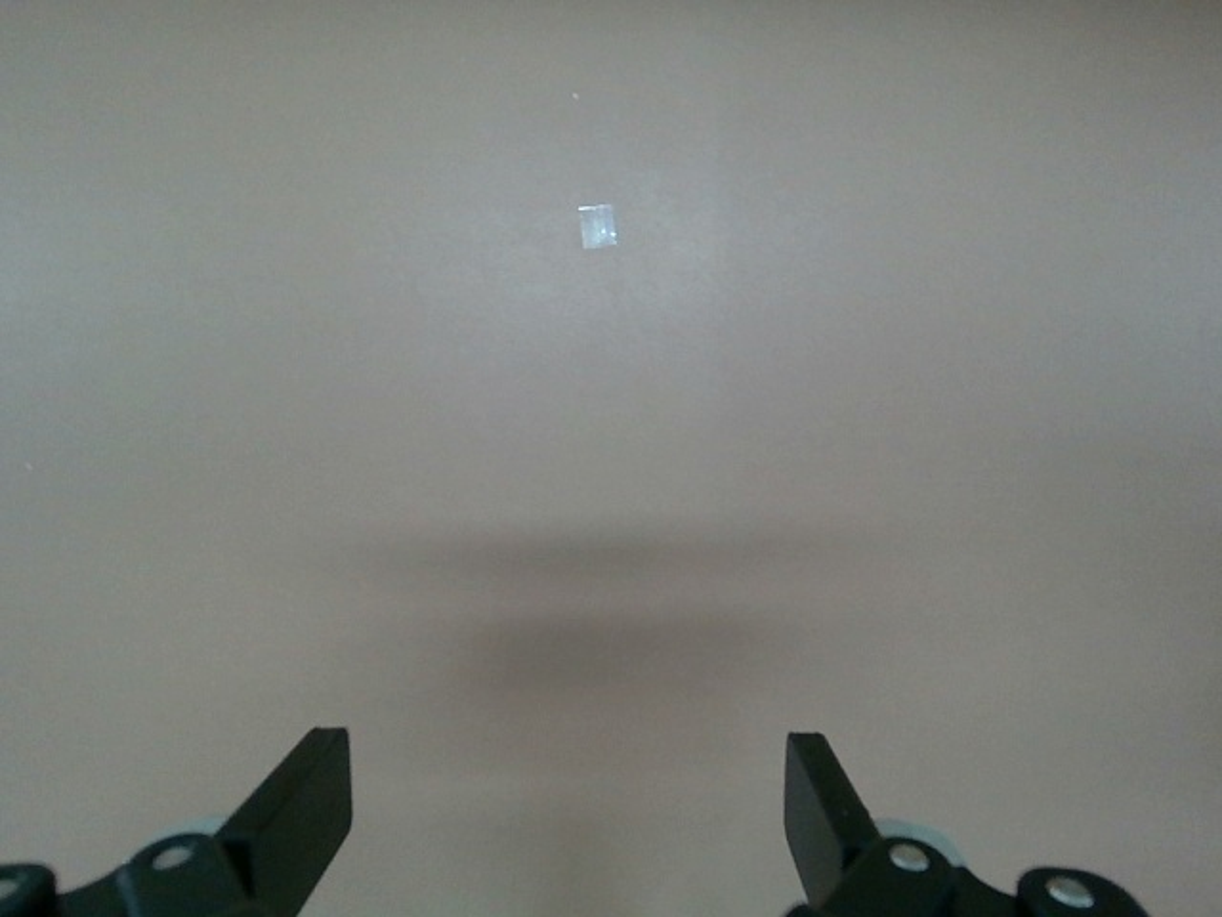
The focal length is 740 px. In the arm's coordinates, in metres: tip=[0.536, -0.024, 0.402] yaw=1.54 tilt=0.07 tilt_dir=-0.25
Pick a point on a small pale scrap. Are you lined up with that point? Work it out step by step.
Small pale scrap: at (596, 214)
Going straight down, the gripper lands at: (611, 465)
Gap right in the image ≈ -0.007 m
Gap up in the image ≈ 0.185 m
Image right, in the arm's axes = (cos(yaw), sin(yaw)) = (cos(1.54), sin(1.54)) = (0.031, 1.000)
Image up, in the arm's axes = (-sin(yaw), cos(yaw)) = (-1.000, 0.031)
Move = gap right × image right + gap up × image up = -0.007 × (0.031, 1.000) + 0.185 × (-1.000, 0.031) = (-0.185, -0.001) m
Goal = tip + move = (0.536, -0.024) + (-0.185, -0.001) = (0.351, -0.025) m
Length of the move = √((-0.185)² + (-0.001)²) = 0.185 m
Lined up (within 0.02 m)? 0.185 ≥ 0.02, so no
